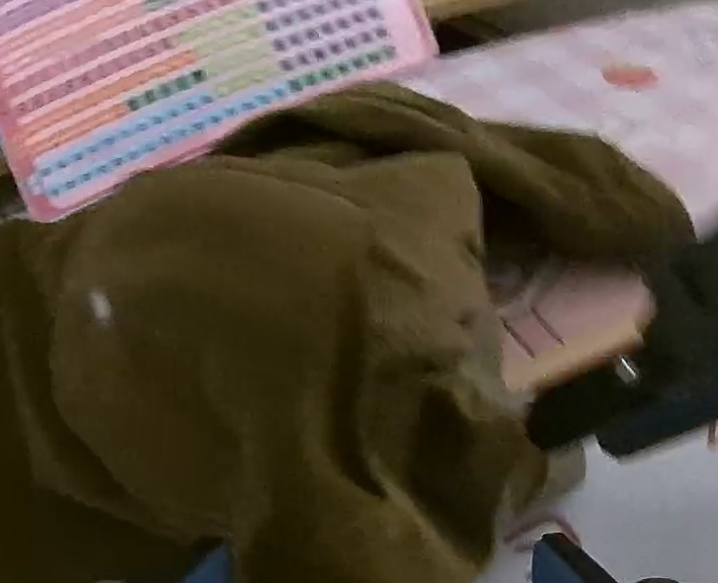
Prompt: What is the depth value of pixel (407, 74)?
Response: 52.7 centimetres.

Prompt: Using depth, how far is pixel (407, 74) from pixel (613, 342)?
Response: 30.5 centimetres.

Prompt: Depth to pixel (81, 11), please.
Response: 46.9 centimetres.

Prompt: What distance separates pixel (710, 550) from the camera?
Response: 20.9 centimetres.

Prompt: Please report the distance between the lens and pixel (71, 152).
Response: 48.0 centimetres.

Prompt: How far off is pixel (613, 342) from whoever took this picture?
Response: 29.0 centimetres.

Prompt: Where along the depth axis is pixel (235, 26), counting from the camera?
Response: 49.5 centimetres.

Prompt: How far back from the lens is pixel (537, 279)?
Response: 33.0 centimetres.

